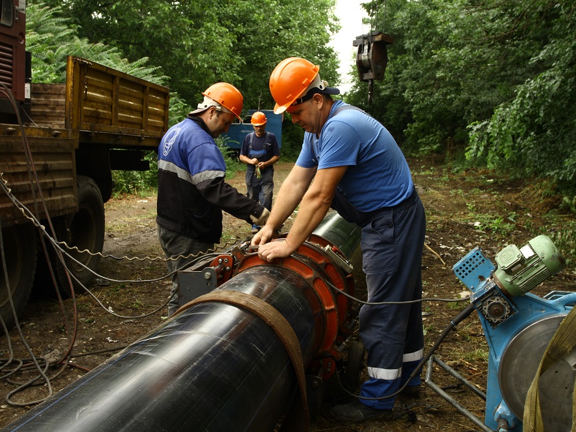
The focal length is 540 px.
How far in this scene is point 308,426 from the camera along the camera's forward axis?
8.42ft

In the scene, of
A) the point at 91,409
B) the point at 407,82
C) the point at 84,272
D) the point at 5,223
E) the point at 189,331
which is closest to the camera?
the point at 91,409

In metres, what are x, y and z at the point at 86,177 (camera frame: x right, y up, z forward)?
(-2.11, 0.40, 5.64)

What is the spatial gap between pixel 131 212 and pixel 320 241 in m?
7.59

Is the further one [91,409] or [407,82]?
[407,82]

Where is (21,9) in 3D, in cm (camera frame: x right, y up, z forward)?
(-258, 200, 520)

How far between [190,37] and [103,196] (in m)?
12.0

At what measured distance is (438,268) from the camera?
705 centimetres

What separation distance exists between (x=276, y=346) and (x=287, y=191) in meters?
1.49

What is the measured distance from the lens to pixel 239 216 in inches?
155

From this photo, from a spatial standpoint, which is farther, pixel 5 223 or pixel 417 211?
pixel 5 223

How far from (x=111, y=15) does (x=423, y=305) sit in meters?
15.1

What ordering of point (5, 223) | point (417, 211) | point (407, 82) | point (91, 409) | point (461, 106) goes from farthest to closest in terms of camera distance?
point (407, 82), point (461, 106), point (5, 223), point (417, 211), point (91, 409)

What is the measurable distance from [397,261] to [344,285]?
371 millimetres

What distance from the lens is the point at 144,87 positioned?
630 centimetres

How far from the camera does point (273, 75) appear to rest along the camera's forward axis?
10.8 feet

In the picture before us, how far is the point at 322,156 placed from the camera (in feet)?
10.1

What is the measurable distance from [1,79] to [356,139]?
12.4 feet

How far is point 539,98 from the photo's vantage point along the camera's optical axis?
888 cm

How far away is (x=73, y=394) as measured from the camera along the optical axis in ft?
5.44

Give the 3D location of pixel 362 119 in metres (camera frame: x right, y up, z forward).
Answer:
(0.44, 0.57, 3.17)

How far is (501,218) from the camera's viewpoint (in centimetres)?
975
